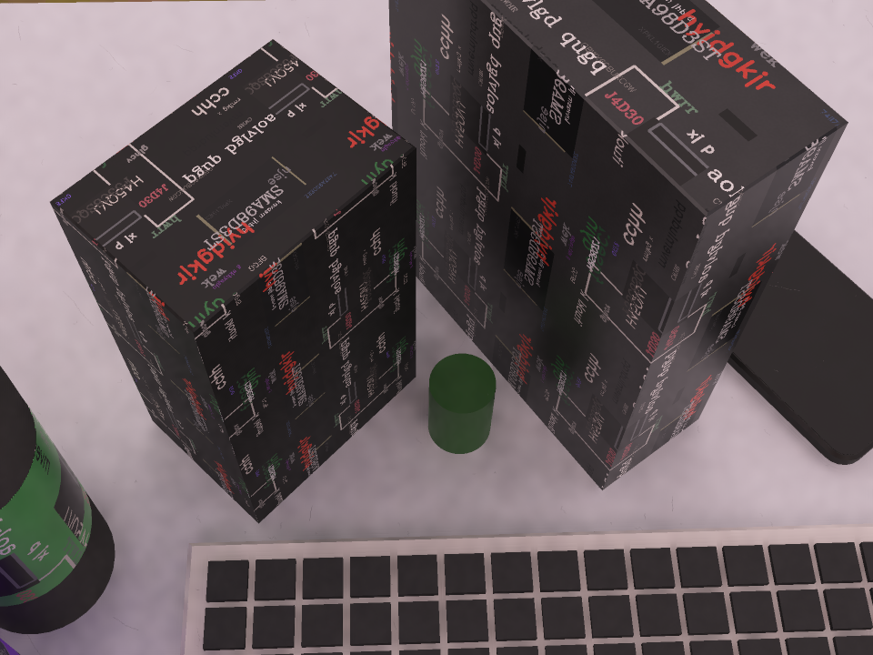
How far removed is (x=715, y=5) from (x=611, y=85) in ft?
1.103

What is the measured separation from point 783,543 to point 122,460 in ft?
0.928

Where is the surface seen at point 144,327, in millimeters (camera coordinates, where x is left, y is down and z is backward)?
(99, 0, -389)

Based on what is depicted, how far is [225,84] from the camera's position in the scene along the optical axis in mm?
390

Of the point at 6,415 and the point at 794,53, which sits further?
the point at 794,53

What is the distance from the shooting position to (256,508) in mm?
475

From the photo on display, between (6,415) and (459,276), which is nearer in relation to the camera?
(6,415)

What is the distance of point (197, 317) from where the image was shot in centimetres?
34.5

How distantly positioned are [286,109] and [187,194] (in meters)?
0.046

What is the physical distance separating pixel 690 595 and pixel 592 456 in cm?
6.9

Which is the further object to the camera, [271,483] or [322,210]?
[271,483]

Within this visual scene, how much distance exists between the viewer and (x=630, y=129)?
0.333 m

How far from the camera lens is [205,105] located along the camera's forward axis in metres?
0.385

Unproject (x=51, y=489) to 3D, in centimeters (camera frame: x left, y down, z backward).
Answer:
(13.3, 5.6, -39.7)

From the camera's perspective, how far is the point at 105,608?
1.540 feet

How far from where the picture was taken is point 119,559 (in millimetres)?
479

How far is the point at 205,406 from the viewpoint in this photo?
1.320 feet
